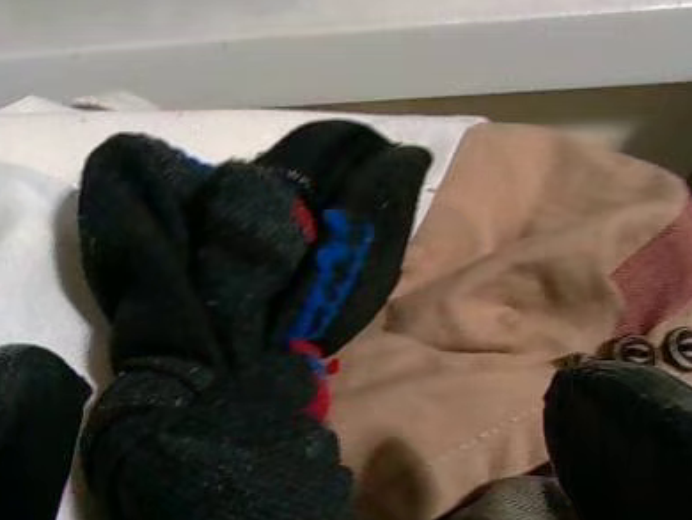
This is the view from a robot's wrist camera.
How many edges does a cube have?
12 edges
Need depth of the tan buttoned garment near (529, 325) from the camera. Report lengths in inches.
7 inches.
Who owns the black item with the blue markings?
Can't tell from the photo.
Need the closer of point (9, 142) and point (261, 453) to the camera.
Point (261, 453).
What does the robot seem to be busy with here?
It seems to be handling or sorting a pile of clothes.
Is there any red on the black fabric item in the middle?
Yes, there are some red patches on it.
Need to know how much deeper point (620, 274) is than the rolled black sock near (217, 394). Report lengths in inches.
3 inches.
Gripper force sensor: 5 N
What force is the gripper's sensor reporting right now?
5 N
